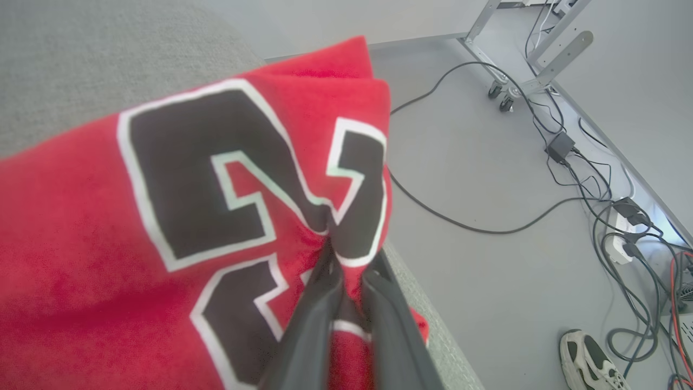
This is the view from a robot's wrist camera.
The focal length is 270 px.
* **depth of pixel x=332, y=26 (m):** 0.567
* **pixel x=283, y=23 camera distance (m):** 0.503
* **pixel x=297, y=25 → pixel x=334, y=14 length (m):** 0.087
